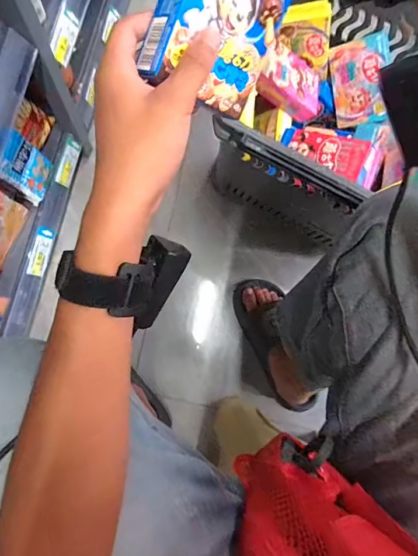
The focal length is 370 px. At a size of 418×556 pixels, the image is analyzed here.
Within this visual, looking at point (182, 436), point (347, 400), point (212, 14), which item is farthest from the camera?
point (182, 436)

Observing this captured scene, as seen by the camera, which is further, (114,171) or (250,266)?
(250,266)

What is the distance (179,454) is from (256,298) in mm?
424

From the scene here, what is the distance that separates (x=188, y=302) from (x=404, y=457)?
1.592ft

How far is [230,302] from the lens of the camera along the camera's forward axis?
2.685ft

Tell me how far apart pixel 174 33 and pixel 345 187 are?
1.000ft

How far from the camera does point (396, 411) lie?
39.9 centimetres

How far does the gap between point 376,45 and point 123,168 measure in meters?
0.575

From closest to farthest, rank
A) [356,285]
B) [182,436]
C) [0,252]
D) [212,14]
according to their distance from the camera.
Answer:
1. [212,14]
2. [356,285]
3. [0,252]
4. [182,436]

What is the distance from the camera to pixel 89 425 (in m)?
0.247

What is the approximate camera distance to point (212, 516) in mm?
412

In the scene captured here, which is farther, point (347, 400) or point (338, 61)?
point (338, 61)

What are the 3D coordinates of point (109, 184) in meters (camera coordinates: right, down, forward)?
(-0.059, -0.056, 0.211)

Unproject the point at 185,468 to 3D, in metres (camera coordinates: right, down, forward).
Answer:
(-0.027, 0.193, 0.408)

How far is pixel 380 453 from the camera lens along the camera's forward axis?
426 millimetres

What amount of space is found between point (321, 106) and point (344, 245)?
0.351 meters

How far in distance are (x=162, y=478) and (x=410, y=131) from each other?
36.6cm

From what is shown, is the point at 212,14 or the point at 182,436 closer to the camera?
the point at 212,14

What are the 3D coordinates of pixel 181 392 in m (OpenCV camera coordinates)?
(-0.061, 0.233, 0.803)

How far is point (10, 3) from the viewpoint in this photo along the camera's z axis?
0.387m

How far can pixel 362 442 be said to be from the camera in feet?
1.424

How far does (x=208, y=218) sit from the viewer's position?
2.607 ft

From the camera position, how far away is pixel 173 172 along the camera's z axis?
0.230 metres
